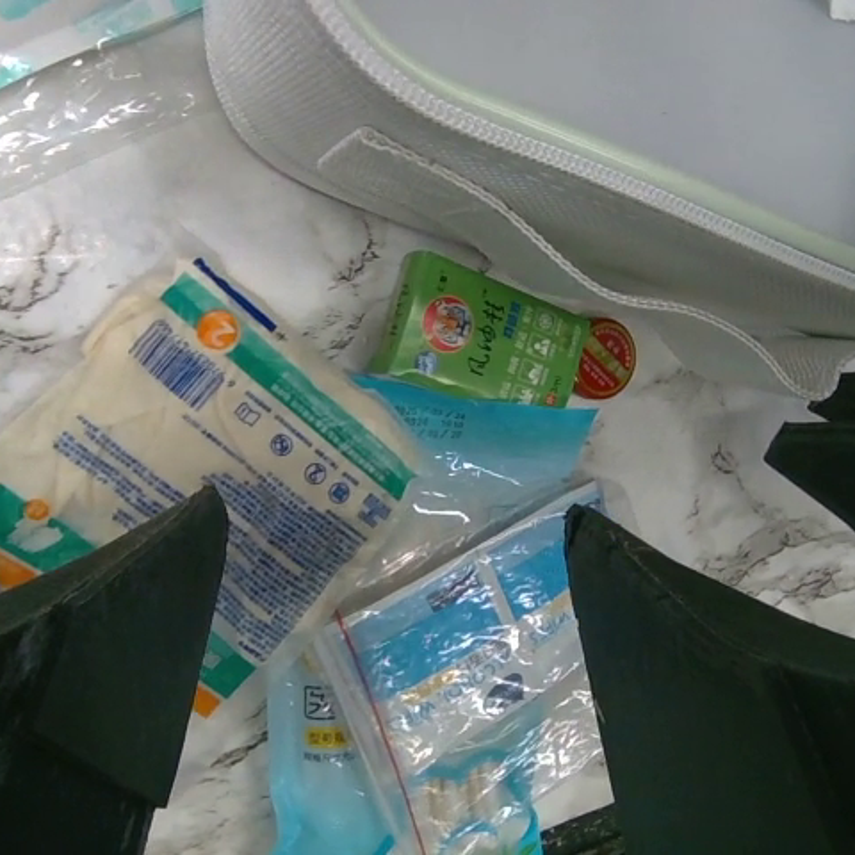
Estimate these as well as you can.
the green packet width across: 3 centimetres.
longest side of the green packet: 6 centimetres.
